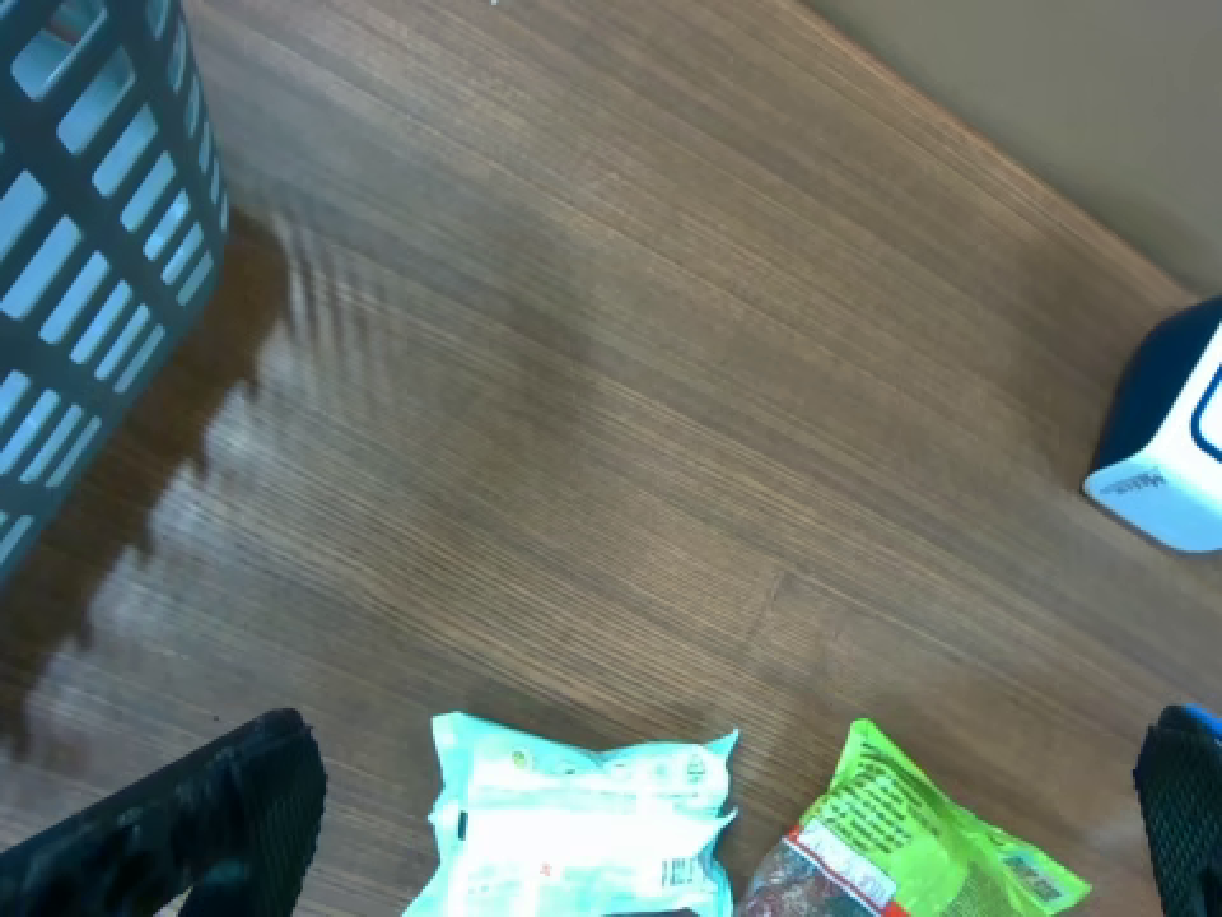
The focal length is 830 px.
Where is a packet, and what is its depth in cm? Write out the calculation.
Pixel: (576, 829)
Opposite edges: (431, 815), (726, 823)
Span in the image = sqrt((726 - 431)^2 + (823 - 815)^2) = 295 px
Physical span: about 11.4 cm
Depth = focal length * physical span / span in the image = 830 * 11.4 / 295 = 32.1 cm
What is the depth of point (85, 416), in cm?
28.0
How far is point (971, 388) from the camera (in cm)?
44.4
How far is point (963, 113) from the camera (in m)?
0.474
